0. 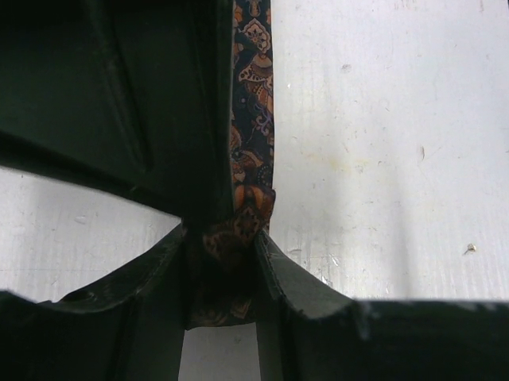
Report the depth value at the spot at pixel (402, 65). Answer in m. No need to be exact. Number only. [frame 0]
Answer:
0.18
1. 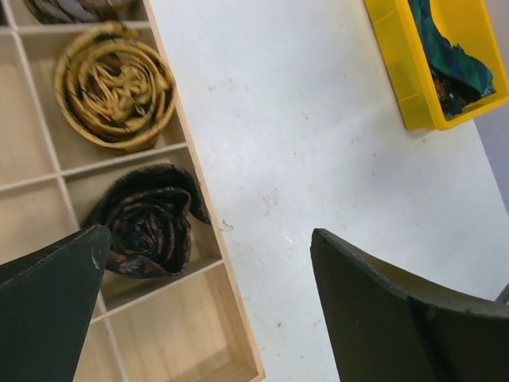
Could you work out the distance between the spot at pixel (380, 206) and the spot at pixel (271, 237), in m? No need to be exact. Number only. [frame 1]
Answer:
0.20
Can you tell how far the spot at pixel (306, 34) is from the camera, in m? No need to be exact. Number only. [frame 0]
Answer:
0.18
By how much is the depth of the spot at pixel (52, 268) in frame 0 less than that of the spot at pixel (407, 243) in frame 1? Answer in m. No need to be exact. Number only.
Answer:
0.39
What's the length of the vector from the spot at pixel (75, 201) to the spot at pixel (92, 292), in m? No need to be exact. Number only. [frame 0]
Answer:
0.09
